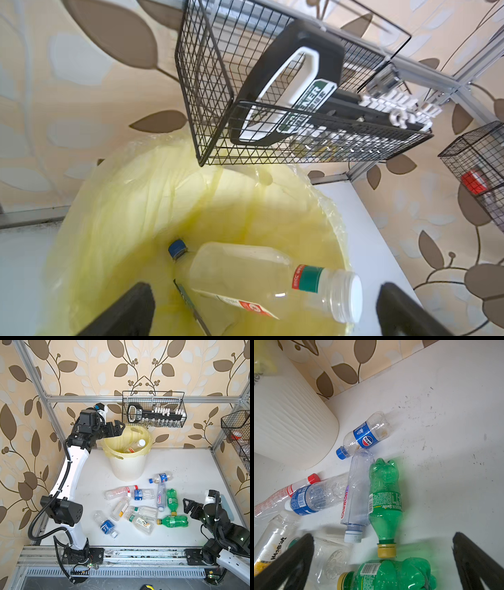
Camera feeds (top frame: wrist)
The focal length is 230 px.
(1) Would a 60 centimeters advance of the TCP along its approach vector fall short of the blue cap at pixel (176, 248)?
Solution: No
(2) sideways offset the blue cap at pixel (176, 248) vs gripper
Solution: I'd say 16.5 centimeters to the left.
